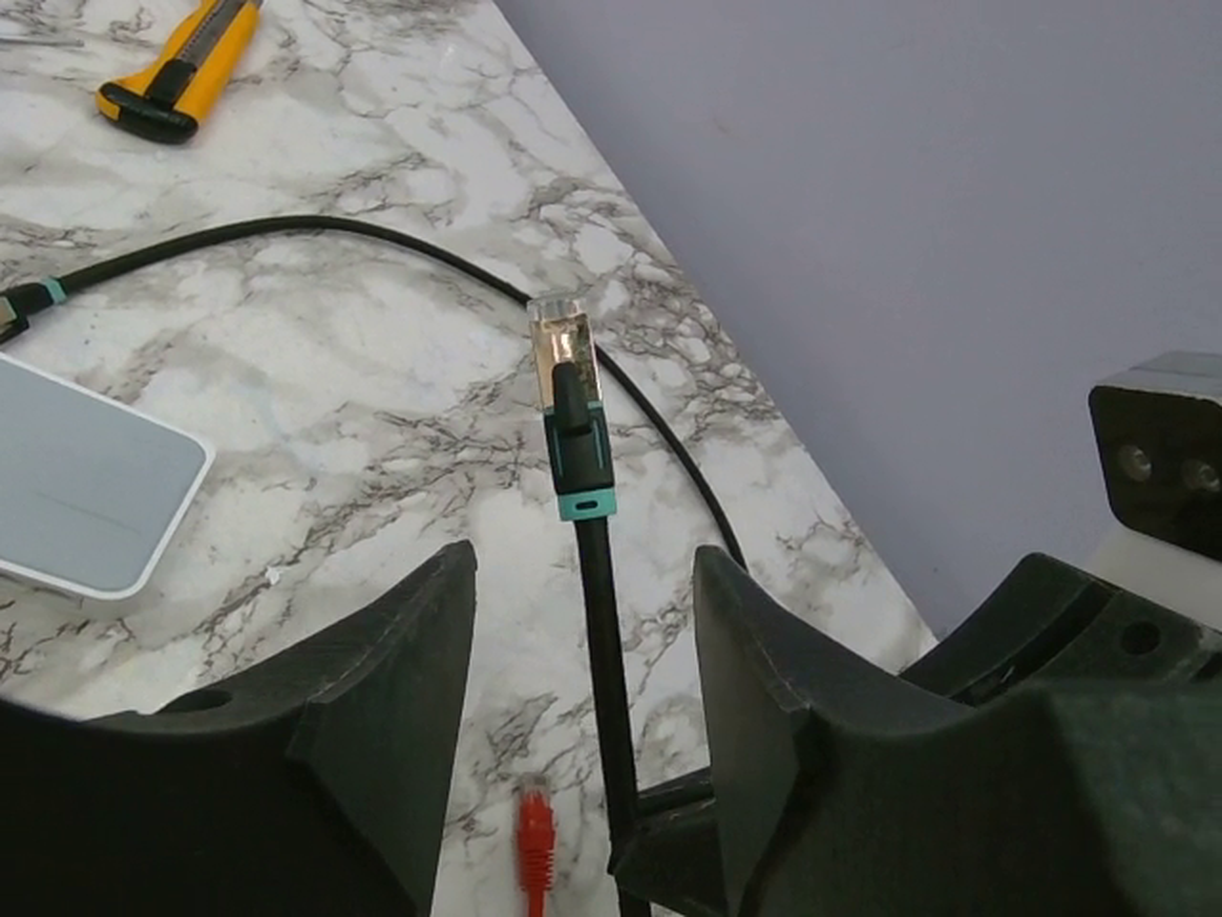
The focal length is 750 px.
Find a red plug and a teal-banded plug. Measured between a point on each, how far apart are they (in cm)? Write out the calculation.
Red plug: at (537, 826), depth ≈ 29.7 cm
Teal-banded plug: at (575, 419), depth ≈ 14.1 cm
Difference across the image ≈ 15.4 cm
Depth difference = 29.7 - 14.1 = 15.6 cm
Straight-line distance = √(difference across the image² + depth difference²) = √(15.4² + 15.6²) = 21.9 cm
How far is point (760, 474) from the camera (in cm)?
50.7
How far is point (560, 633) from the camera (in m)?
0.36
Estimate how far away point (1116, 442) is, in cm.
18.3
